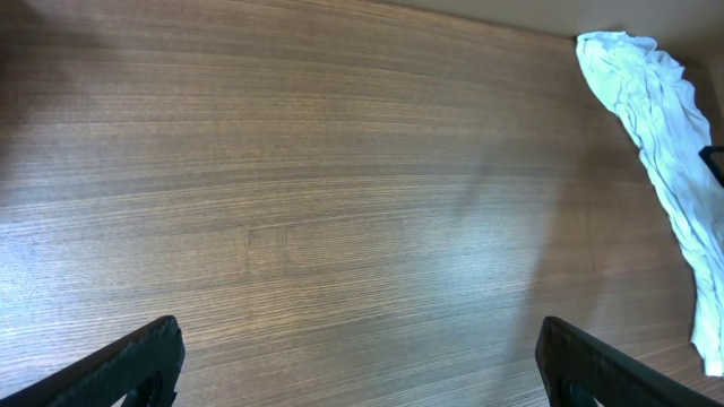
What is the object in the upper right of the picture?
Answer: It is a crumpled piece of white cloth.
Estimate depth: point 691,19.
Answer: Approximately 59.4 cm
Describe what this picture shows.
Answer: A crumpled white cloth lies along the right side of a brown wood-grain surface, with two dark gripper fingers reaching in from the bottom corners.
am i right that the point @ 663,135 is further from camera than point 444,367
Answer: Yes
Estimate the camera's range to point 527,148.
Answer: Approximately 51.7 cm
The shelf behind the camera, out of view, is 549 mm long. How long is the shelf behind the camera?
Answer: The shelf behind the camera is 549 mm long.
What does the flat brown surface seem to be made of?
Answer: It seems to be made of wood or a wood-look laminate.
